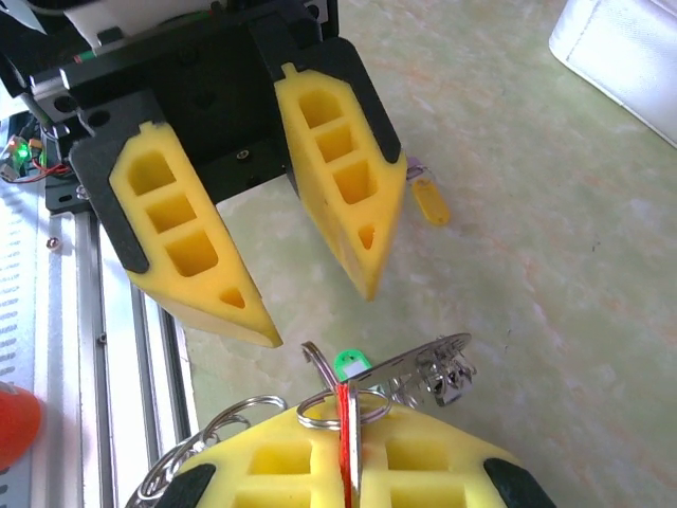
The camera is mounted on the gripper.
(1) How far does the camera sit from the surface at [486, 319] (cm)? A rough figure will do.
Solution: 31cm
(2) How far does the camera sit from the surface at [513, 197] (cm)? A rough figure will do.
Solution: 36cm
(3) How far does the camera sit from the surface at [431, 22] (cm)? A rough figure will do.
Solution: 49cm
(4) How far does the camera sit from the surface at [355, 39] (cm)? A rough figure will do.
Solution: 47cm
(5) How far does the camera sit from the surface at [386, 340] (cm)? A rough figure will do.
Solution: 30cm
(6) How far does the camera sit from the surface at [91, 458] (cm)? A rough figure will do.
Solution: 26cm
